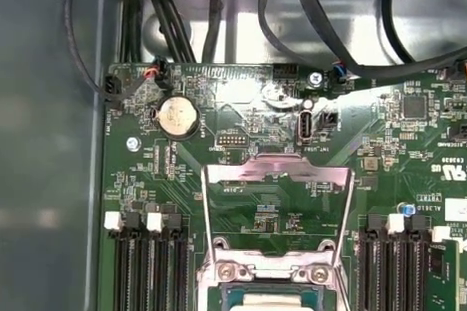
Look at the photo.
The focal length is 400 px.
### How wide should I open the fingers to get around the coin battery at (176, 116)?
2.3 cm.

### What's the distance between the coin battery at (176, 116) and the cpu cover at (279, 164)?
5.8 cm.

